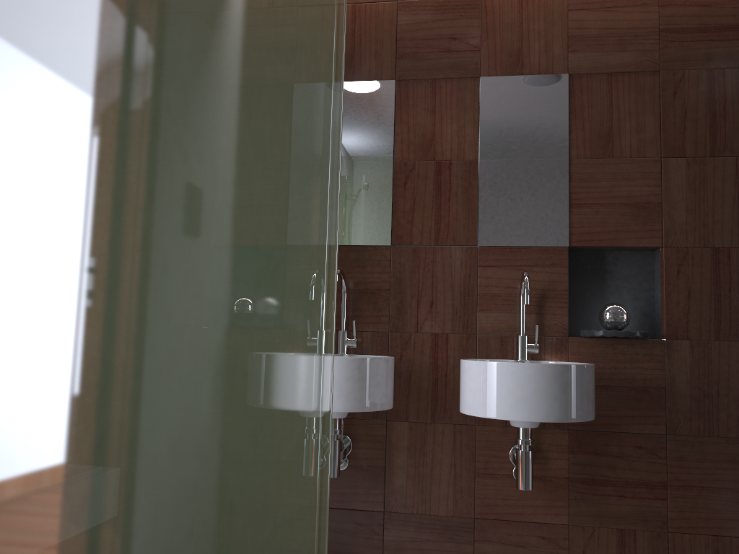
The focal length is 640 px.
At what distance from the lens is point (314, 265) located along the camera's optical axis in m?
0.74

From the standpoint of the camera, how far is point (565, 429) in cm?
220

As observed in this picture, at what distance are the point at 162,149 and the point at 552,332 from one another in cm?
203

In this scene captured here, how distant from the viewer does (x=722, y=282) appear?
217cm

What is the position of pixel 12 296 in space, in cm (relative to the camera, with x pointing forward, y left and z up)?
(25, 14, -1)

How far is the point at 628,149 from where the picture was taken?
2.27 meters

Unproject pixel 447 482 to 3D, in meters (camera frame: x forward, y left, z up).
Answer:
(2.24, -0.27, -0.72)

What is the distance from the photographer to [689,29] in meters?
2.28

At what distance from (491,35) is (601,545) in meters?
1.85

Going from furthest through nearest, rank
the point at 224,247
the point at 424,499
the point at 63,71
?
the point at 424,499
the point at 224,247
the point at 63,71

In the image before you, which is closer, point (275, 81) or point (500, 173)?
point (275, 81)

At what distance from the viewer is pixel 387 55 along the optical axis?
2446mm

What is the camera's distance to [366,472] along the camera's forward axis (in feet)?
7.51

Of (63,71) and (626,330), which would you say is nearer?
(63,71)

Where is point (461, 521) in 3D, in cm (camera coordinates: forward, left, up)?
(222, -32, -85)

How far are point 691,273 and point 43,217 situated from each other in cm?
229

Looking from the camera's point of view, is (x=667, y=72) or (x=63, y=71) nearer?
(x=63, y=71)

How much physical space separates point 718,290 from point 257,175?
208 cm

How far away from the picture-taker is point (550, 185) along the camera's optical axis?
2.29 metres

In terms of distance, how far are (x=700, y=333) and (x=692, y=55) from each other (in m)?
0.98

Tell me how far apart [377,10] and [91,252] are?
2399mm

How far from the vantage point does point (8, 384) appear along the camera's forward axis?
252mm

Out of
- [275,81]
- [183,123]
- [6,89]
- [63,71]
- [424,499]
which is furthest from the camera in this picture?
[424,499]
